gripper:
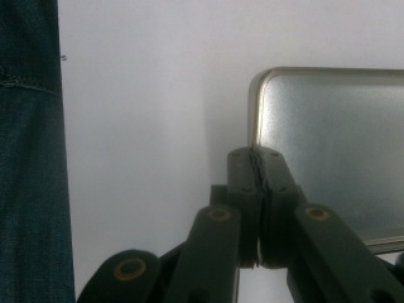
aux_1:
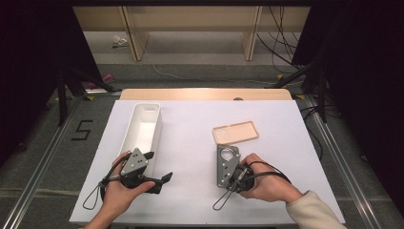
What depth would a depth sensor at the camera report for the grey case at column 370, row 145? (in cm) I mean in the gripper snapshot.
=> 14.3 cm
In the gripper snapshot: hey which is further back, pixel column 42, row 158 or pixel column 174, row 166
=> pixel column 42, row 158
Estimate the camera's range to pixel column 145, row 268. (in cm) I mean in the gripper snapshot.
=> 5.6 cm
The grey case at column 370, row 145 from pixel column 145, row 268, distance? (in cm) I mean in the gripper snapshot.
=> 13.8 cm
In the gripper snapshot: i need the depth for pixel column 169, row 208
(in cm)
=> 15.0 cm
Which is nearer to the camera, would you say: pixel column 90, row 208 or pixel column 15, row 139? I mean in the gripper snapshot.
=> pixel column 90, row 208
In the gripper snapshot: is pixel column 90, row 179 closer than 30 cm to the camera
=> yes
